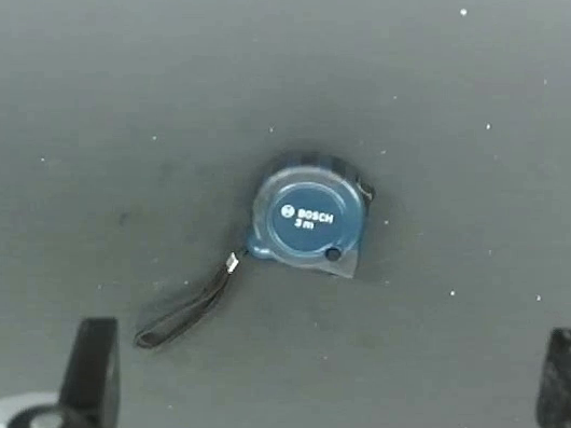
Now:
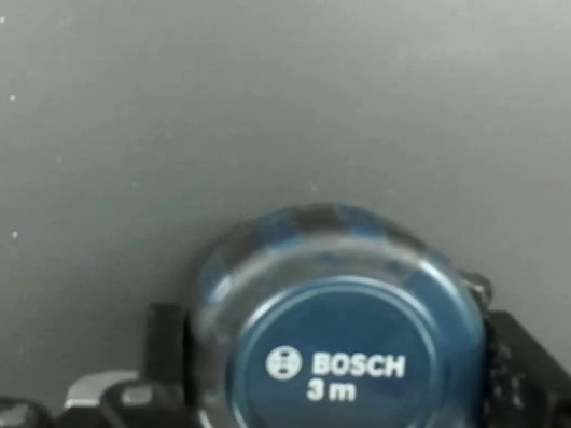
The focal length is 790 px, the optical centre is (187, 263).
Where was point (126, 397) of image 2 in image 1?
on the gripper
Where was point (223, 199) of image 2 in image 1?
out of view
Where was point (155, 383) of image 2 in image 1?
on the gripper
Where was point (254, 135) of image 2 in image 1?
out of view
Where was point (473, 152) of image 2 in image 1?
out of view
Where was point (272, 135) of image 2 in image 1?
out of view
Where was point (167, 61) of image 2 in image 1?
out of view
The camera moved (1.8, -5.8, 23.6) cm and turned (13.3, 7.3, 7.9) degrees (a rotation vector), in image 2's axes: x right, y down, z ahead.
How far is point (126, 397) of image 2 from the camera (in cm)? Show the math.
Match in image 1: it moves with the camera, so can't triangulate
Estimated depth ≈ 12.2 cm
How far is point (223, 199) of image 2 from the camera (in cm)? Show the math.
Match in image 1: out of view, so can't triangulate
Estimated depth ≈ 18.8 cm
